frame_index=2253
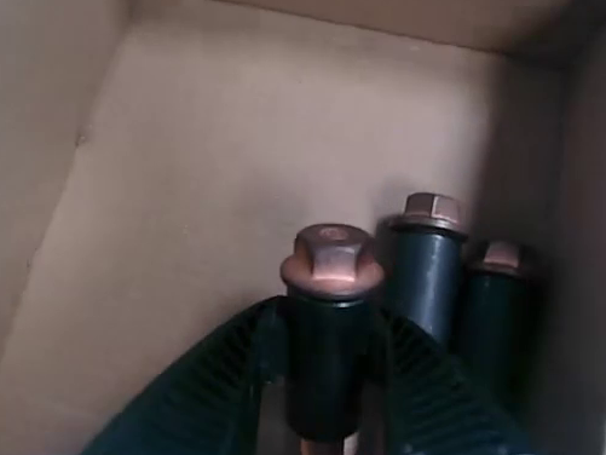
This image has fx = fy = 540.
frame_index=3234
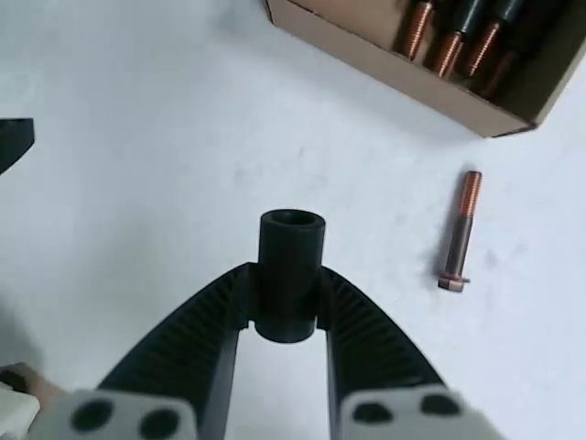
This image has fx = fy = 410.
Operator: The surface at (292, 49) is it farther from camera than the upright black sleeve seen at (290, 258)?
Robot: yes
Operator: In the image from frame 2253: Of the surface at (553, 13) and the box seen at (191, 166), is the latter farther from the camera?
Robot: yes
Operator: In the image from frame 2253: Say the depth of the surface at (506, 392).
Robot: It's 12.6 centimetres away.
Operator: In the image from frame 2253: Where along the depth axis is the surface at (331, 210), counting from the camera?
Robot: The camera is 16.1 centimetres from the surface at (331, 210).
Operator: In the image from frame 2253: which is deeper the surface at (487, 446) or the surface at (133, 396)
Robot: Looks like the surface at (133, 396).
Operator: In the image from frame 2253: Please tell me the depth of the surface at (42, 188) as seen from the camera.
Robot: Looks like 16.7 centimetres.
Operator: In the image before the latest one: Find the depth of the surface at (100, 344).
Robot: Depth: 16.0 centimetres.
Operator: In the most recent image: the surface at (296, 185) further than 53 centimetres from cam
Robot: no
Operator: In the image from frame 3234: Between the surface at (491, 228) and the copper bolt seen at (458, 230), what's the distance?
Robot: Somewhere around 2.4 centimetres.
